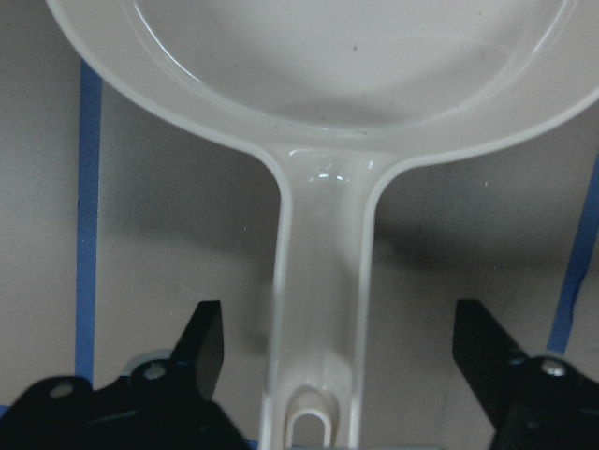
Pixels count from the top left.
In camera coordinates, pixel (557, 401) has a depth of 93 millimeters.
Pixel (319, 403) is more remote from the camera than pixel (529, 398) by 60 millimeters.
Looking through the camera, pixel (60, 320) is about 219 millimeters away.
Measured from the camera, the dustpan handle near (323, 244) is 156 millimeters away.
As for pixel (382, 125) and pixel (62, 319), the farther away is pixel (62, 319).
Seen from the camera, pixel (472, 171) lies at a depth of 206 millimeters.
